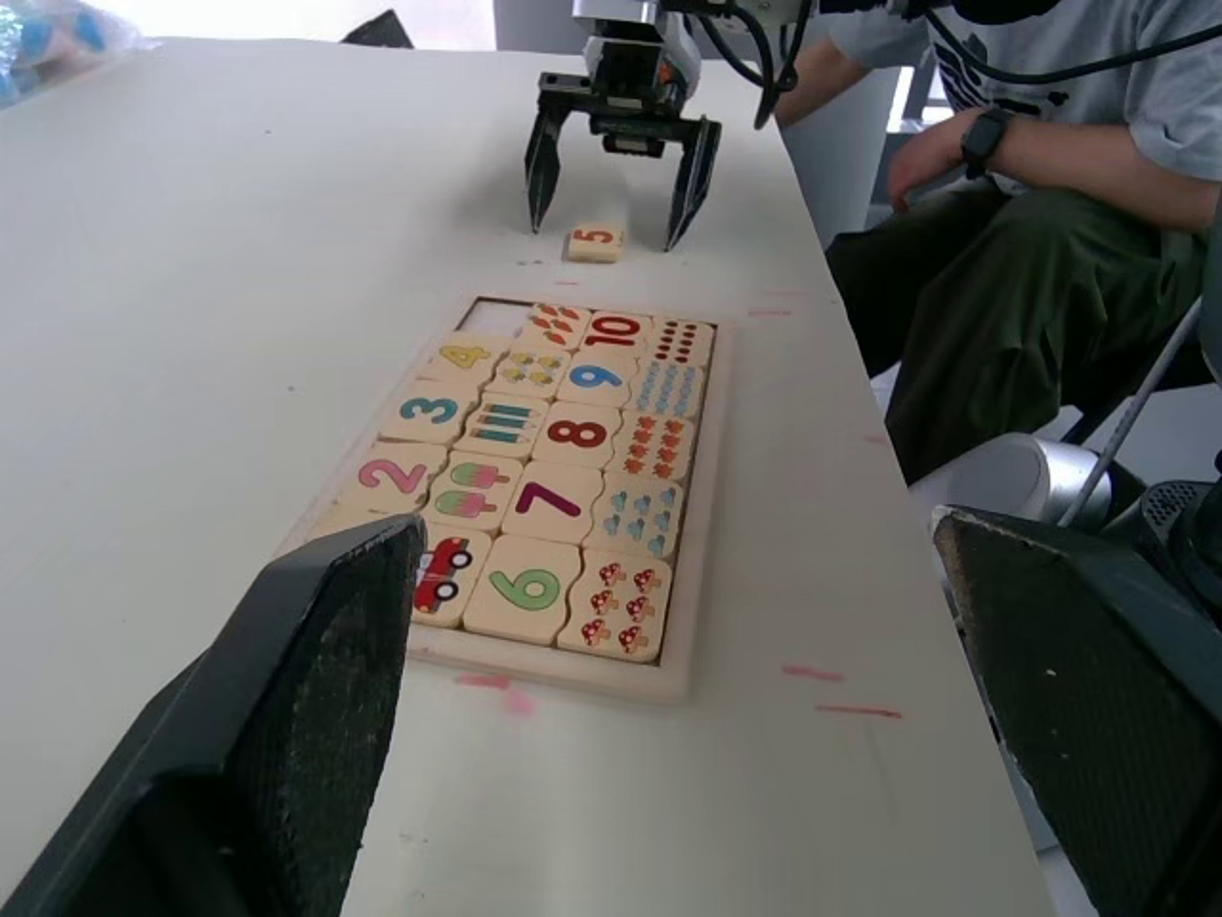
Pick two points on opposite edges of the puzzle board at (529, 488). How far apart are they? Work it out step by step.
True size ≈ 12.6 cm
Endpoints: (344, 464), (709, 513)
Size in pixels = sqrt((709 - 344)^2 + (513 - 464)^2) = 368 px
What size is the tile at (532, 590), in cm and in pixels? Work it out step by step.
True size ≈ 2.5 cm
Endpoints: (480, 581), (564, 596)
Size in pixels = sqrt((564 - 480)^2 + (596 - 581)^2) = 85 px
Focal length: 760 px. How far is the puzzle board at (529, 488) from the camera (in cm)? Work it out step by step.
Depth = focal length * true size / size in pixels = 760 * 12.6 / 368 = 26.0 cm
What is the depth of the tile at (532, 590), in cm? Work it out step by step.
Depth = focal length * true size / size in pixels = 760 * 2.5 / 85 = 22.4 cm
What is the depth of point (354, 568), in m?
0.07
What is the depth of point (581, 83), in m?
0.41
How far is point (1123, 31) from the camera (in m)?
0.76
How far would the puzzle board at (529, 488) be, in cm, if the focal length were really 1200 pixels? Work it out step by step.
Depth = focal length * true size / size in pixels = 1200 * 12.6 / 368 = 41.1 cm
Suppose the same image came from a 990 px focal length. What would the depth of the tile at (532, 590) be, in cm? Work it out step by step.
Depth = focal length * true size / size in pixels = 990 * 2.5 / 85 = 29.1 cm
